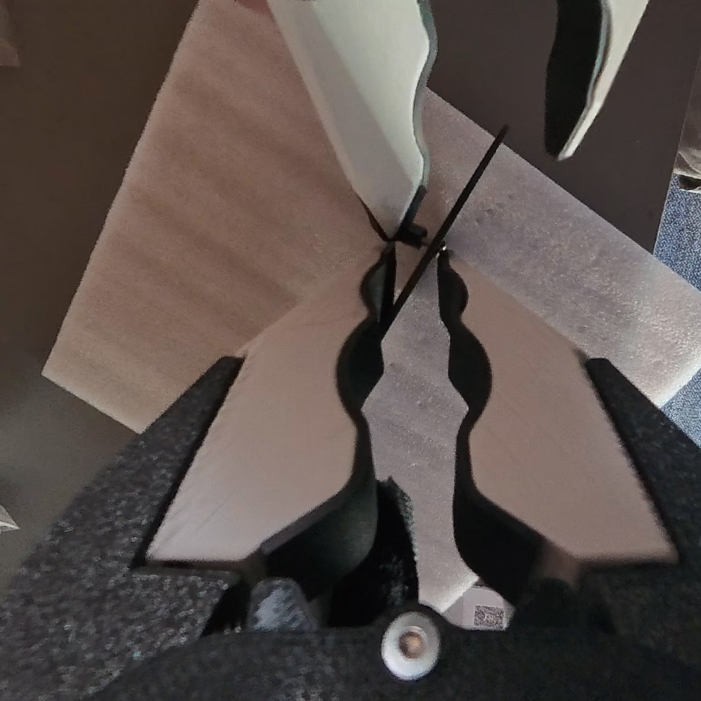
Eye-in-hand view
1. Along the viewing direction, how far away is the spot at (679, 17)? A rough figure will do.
Roughly 20 centimetres from the viewpoint.
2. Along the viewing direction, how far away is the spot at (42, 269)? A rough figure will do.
Roughly 34 centimetres from the viewpoint.
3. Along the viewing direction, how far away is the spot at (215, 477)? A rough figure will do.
Roughly 8 centimetres from the viewpoint.
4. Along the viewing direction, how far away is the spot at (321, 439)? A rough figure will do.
Roughly 8 centimetres from the viewpoint.
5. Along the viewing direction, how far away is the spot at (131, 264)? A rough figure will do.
Roughly 32 centimetres from the viewpoint.
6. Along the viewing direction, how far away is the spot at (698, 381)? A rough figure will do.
Roughly 134 centimetres from the viewpoint.
